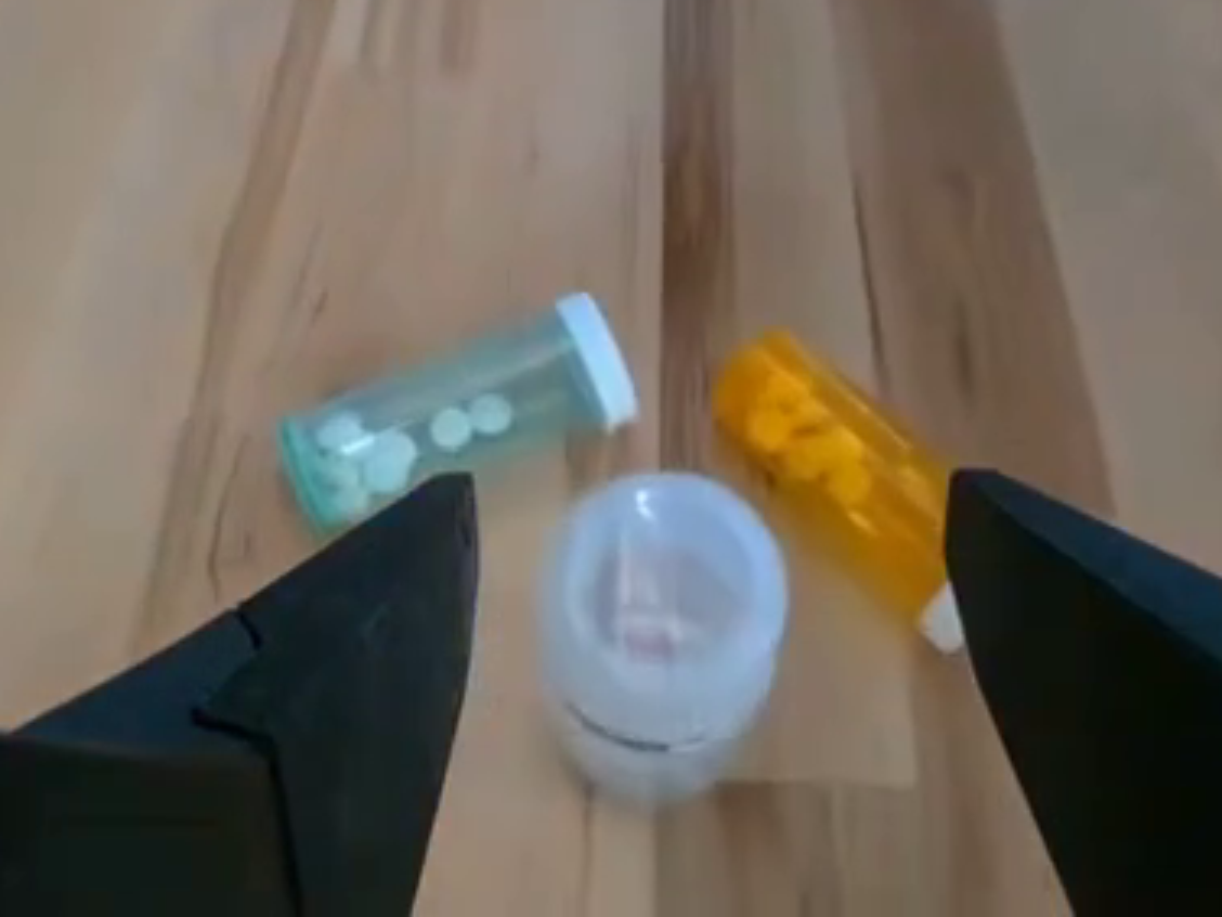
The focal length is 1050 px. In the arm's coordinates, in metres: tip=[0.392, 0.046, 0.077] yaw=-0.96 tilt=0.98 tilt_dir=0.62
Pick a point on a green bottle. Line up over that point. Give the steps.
Green bottle: pixel (459, 437)
Where the gripper would land: (715, 599)
Gap right in the picture ≈ -0.043 m
Gap up in the picture ≈ 0.052 m
Picture right, in the arm's axes = (cos(yaw), sin(yaw)) = (cos(-0.96), sin(-0.96)) = (0.574, -0.819)
Picture up, in the arm's axes = (-sin(yaw), cos(yaw)) = (0.819, 0.574)
Move = gap right × picture right + gap up × picture up = -0.043 × (0.574, -0.819) + 0.052 × (0.819, 0.574) = (0.018, 0.065) m
Target = tip + move = (0.392, 0.046) + (0.018, 0.065) = (0.410, 0.111) m
Length of the move = √(0.018² + 0.065²) = 0.067 m
Lined up already (within 0.02 m)? 0.067 ≥ 0.02, so no
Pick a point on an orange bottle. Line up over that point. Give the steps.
Orange bottle: pixel (846, 469)
Where the gripper would land: (715, 599)
Gap right in the picture ≈ 0.029 m
Gap up in the picture ≈ 0.045 m
Picture right, in the arm's axes = (cos(yaw), sin(yaw)) = (cos(-0.96), sin(-0.96)) = (0.574, -0.819)
Picture up, in the arm's axes = (-sin(yaw), cos(yaw)) = (0.819, 0.574)
Move = gap right × picture right + gap up × picture up = 0.029 × (0.574, -0.819) + 0.045 × (0.819, 0.574) = (0.054, 0.002) m
Target = tip + move = (0.392, 0.046) + (0.054, 0.002) = (0.446, 0.048) m
Length of the move = √(0.054² + 0.002²) = 0.054 m
Lined up already (within 0.02 m)? 0.054 ≥ 0.02, so no
